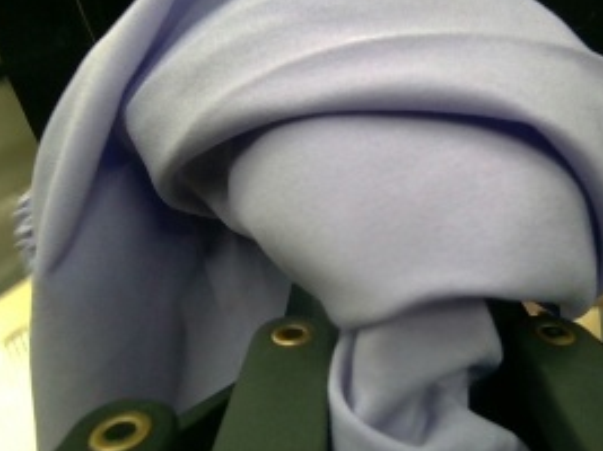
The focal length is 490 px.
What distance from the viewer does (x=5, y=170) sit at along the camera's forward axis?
5.228 ft

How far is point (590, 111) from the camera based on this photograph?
7.0 cm

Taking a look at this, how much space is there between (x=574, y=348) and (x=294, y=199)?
0.047m

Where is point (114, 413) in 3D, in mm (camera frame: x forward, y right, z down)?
(65, -24, 24)

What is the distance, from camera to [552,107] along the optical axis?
0.220 ft

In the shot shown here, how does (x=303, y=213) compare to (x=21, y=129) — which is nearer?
(x=303, y=213)

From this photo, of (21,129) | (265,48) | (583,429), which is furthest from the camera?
(21,129)

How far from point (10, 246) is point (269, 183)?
1791 millimetres

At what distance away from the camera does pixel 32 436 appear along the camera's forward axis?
0.397 metres

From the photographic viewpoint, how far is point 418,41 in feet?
0.230

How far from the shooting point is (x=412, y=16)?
0.075 meters

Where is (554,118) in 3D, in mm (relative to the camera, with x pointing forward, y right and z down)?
(66, 36, -15)

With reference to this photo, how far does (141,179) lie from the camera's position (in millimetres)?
102

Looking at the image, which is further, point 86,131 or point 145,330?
point 145,330

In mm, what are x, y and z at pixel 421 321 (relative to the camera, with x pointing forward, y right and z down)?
(67, 17, 13)

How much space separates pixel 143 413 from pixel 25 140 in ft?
5.904

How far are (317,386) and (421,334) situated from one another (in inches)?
0.62

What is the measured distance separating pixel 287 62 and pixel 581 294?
0.057 meters

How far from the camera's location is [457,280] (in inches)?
2.53

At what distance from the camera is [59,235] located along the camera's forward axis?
9.7 cm

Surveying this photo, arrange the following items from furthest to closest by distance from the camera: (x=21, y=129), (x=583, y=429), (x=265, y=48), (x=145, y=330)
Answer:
(x=21, y=129) > (x=145, y=330) > (x=265, y=48) > (x=583, y=429)

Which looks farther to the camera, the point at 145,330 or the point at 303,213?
the point at 145,330
